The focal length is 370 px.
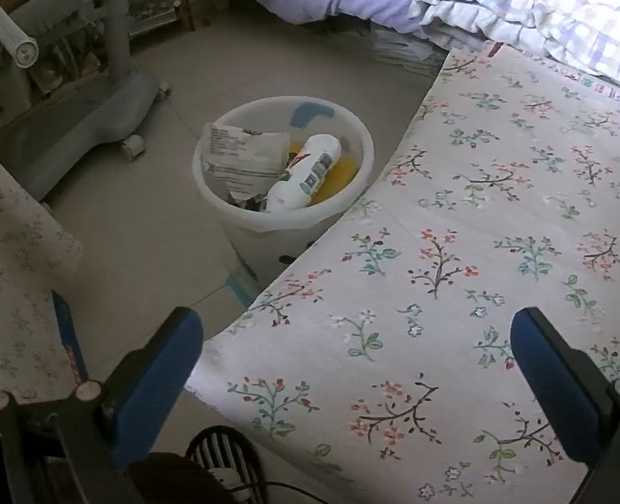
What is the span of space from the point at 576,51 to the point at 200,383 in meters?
0.609

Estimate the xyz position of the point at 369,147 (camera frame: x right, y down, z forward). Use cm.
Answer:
(5.9, -10.5, 35.9)

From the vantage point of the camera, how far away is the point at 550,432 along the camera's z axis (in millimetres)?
175

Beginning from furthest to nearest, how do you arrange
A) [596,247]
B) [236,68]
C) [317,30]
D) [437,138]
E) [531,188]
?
[317,30] → [236,68] → [437,138] → [531,188] → [596,247]

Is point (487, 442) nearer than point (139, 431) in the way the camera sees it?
No

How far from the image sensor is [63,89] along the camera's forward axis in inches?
47.73

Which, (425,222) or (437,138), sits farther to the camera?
(437,138)

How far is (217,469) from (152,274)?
39.0 cm

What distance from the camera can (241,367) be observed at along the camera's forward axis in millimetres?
230

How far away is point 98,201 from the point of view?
807 millimetres

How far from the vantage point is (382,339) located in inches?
9.07

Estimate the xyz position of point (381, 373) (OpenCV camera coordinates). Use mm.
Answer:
(42, 76, 217)

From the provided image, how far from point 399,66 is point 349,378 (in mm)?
1070

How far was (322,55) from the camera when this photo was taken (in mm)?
1119

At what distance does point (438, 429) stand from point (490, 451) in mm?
36

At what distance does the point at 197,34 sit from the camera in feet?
4.556

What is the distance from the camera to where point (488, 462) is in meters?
0.174

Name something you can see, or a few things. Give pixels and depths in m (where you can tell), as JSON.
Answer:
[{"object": "small black fan", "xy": [233, 461], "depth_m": 0.441}, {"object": "white bottle", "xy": [305, 179], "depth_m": 0.350}, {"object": "floral bedspread", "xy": [551, 203], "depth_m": 0.278}, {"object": "grey wheeled chair", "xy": [89, 89], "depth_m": 0.950}, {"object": "white round trash bin", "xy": [227, 197]}]
